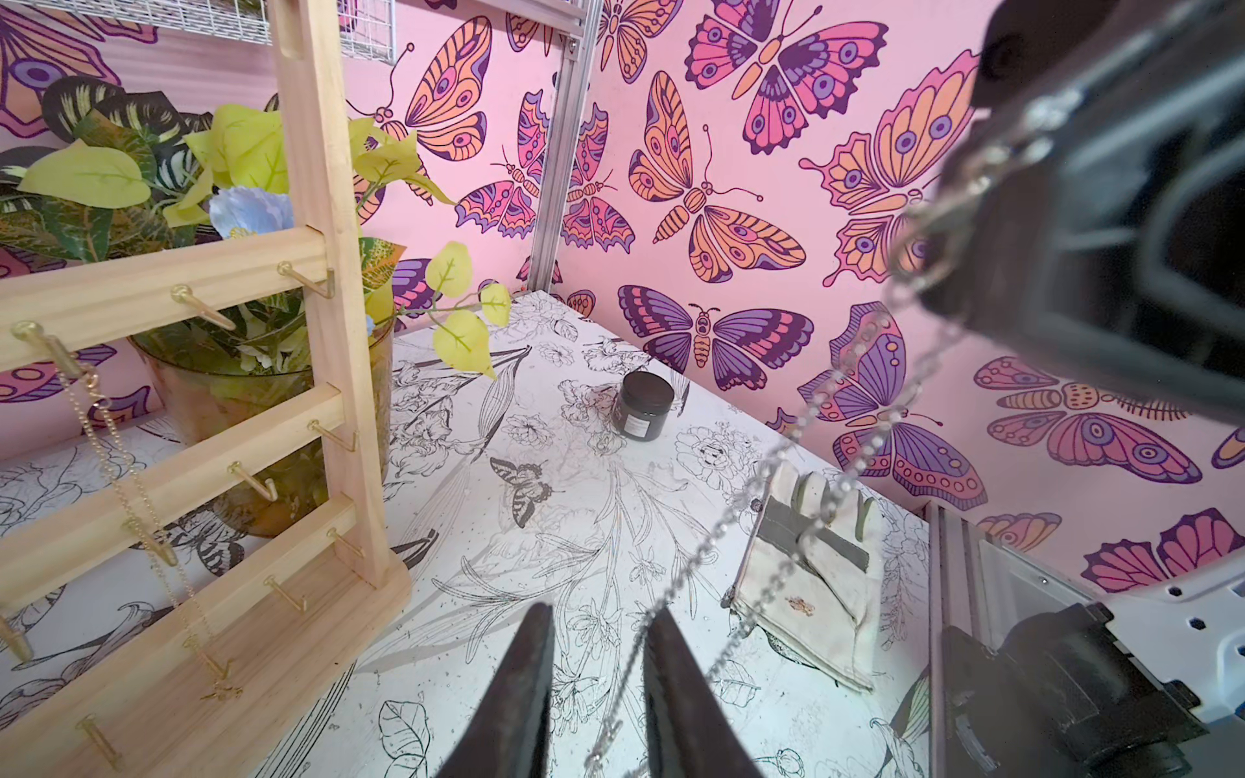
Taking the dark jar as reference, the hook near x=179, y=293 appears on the left side in the photo.
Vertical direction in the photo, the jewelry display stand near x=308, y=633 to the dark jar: up.
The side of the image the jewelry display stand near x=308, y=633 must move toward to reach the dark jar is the right.
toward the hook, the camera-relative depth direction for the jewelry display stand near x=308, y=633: closer
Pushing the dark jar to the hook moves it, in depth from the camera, closer
